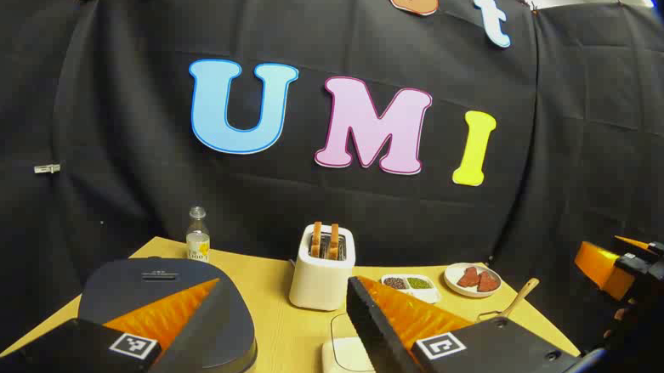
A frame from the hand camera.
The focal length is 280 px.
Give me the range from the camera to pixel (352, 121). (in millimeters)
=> I'd say 751 millimeters.
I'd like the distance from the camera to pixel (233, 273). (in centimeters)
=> 64.3 centimeters.
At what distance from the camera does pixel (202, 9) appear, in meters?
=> Pixel (202, 9) sits about 0.600 meters away.
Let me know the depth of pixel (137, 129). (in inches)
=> About 25.0 inches.
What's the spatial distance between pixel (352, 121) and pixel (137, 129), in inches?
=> ~25.2 inches
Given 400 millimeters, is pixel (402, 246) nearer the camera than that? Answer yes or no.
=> No
